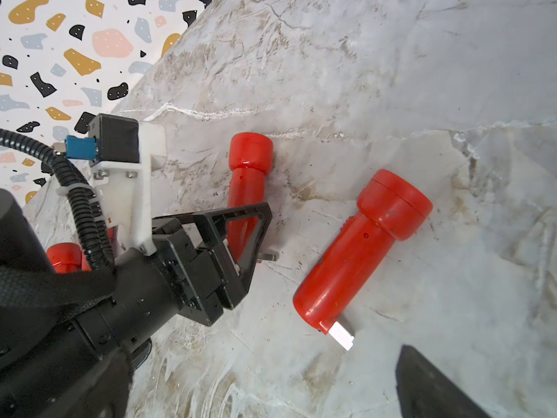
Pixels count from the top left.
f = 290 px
Find the depth of pixel x=40, y=308. In mm, please. Number only.
123

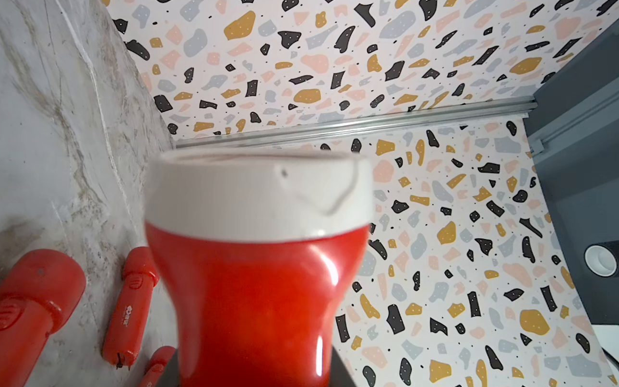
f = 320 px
Find the depth of pixel x=414, y=309. In mm, please. Number only.
812

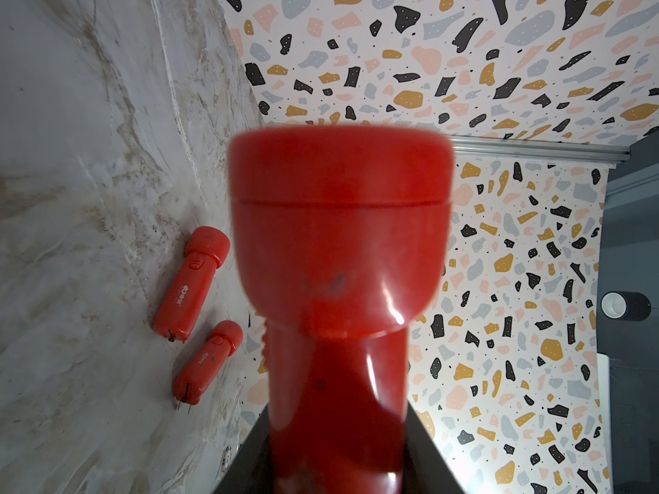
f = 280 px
Find the depth of pixel x=149, y=48. In mm, please. Number only.
253

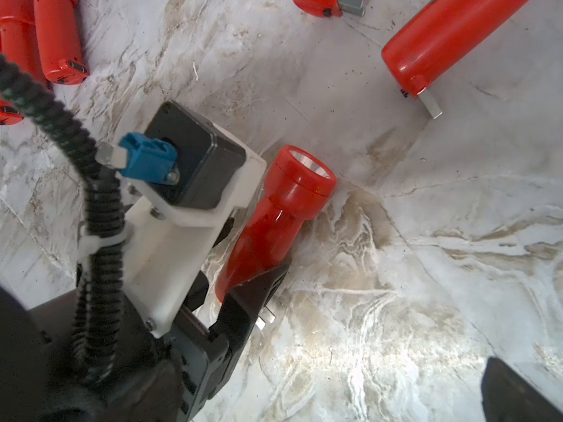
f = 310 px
Find the depth of pixel x=202, y=248. In mm, please. Number only.
157

